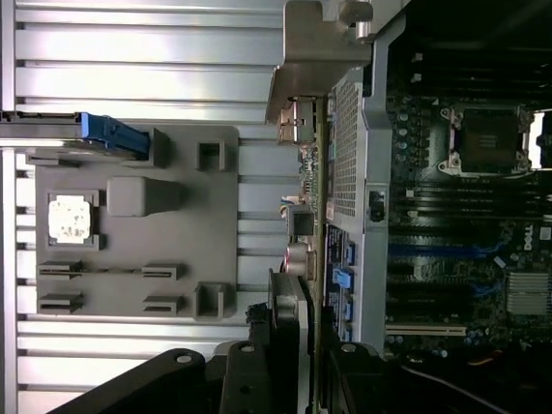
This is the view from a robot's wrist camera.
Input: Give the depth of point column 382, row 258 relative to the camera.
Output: 25.0 centimetres
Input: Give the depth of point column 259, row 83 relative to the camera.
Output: 41.1 centimetres
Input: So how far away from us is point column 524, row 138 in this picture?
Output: 39.3 centimetres
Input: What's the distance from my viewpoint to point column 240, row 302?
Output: 42.3 centimetres
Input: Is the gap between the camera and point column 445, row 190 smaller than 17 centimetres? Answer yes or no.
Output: no
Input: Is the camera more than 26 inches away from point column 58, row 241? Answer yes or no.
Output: no
